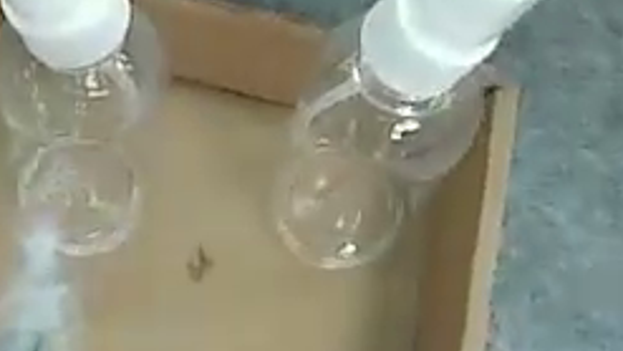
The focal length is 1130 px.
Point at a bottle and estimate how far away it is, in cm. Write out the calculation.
Position in the image: (389, 112)
Edge pixels: (332, 41), (480, 122)
Size in pixels = √((480 - 332)² + (122 - 41)²) = 169 px
True size ≈ 3.9 cm
Distance = focal length · true size / size in pixels = 1130 · 3.9 / 169 = 26.1 cm
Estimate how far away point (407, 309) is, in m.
0.319
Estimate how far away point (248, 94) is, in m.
0.341
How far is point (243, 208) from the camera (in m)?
0.329
